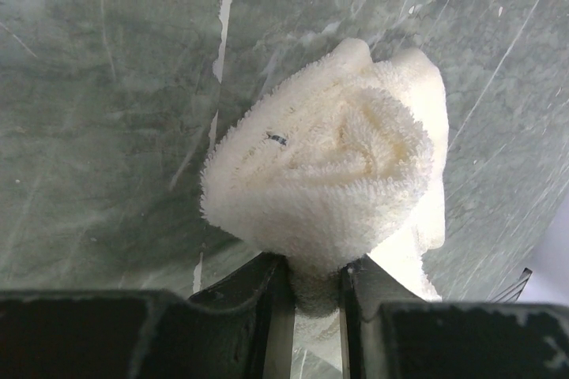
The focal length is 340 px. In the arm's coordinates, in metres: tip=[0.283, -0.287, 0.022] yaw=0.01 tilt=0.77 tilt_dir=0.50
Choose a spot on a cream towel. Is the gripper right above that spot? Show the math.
Cream towel: pixel (332, 166)
Spot straight below the gripper: (295, 211)
Gap right in the image: about -0.010 m (measured in the arm's xy plane; from this camera angle, the point appears right of the landing spot)
Gap up in the image: about 0.043 m
Image right, in the arm's axes = (cos(yaw), sin(yaw)) = (cos(0.01), sin(0.01)) = (1.000, 0.010)
Image up, in the arm's axes = (-sin(yaw), cos(yaw)) = (-0.010, 1.000)
Move = gap right * image right + gap up * image up = -0.010 * (1.000, 0.010) + 0.043 * (-0.010, 1.000) = (-0.010, 0.043) m
New position = tip + move = (0.283, -0.287) + (-0.010, 0.043) = (0.273, -0.244) m
Length of the move = sqrt((-0.010)^2 + 0.043^2) = 0.044 m
Lined up (within 0.02 m)? 0.044 >= 0.02, so no
